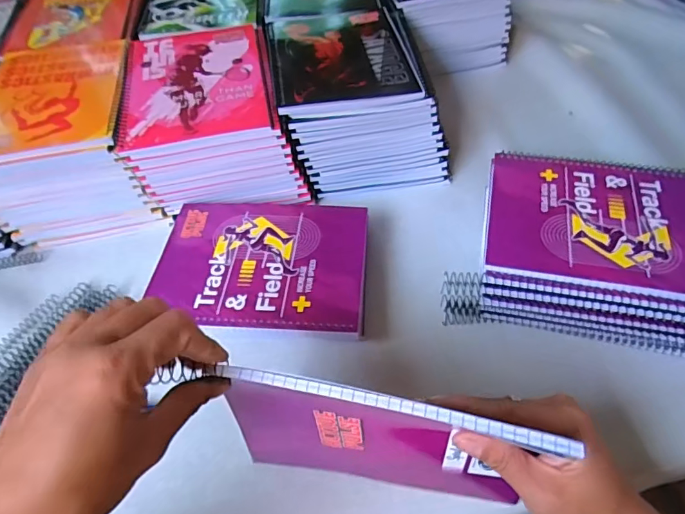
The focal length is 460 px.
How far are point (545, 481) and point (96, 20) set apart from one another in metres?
0.705

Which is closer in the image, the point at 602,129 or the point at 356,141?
the point at 356,141

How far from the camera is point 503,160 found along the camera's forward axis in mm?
447

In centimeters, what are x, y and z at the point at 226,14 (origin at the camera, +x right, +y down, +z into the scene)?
(-14.9, -31.2, 59.4)

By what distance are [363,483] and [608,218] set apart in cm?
30.1

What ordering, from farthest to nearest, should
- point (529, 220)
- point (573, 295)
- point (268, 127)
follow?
point (268, 127) > point (529, 220) > point (573, 295)

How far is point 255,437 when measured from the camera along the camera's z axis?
1.146 ft

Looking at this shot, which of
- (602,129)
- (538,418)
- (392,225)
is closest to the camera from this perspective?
(538,418)

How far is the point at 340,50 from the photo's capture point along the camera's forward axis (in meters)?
0.519

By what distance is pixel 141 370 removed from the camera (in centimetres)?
20.2

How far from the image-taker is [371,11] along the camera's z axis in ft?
1.897

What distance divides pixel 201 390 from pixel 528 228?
30.0 cm

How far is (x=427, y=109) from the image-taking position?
0.477 metres

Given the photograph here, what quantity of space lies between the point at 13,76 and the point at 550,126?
0.640 m

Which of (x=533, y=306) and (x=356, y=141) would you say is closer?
(x=533, y=306)

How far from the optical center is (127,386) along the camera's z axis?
19.7cm

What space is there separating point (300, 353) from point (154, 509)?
0.531 feet

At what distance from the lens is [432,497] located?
332 millimetres

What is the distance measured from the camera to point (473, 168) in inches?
21.25

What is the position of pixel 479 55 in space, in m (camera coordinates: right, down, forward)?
(0.193, -0.283, 0.647)

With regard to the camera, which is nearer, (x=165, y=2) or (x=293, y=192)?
(x=293, y=192)

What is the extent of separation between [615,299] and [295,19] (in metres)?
0.486

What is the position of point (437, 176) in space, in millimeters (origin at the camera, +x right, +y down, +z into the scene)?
(109, -93, 528)
